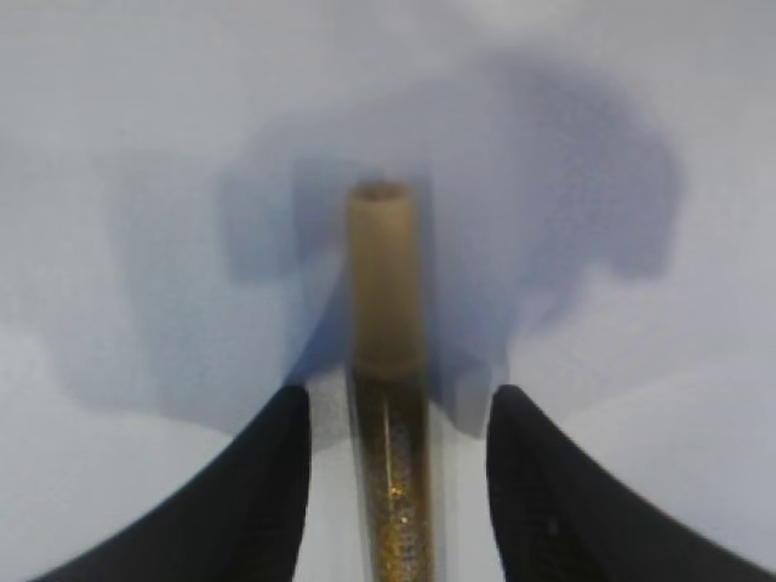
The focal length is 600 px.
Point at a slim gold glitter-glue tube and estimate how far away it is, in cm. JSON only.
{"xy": [389, 394], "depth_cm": 11.2}
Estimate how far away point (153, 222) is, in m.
0.100
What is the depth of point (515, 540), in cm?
10.0
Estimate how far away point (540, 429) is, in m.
0.098
